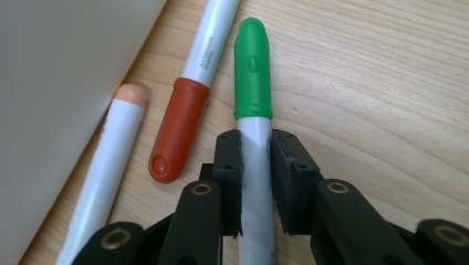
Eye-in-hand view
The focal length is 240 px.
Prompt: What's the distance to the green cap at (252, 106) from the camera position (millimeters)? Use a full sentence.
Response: The green cap at (252, 106) has a depth from the camera of 86 mm.

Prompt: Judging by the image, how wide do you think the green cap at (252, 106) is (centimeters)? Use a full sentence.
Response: The true width of the green cap at (252, 106) is 1.3 cm.

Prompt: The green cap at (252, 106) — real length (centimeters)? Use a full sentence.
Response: The span of the green cap at (252, 106) along its longest direction is 3.7 cm.

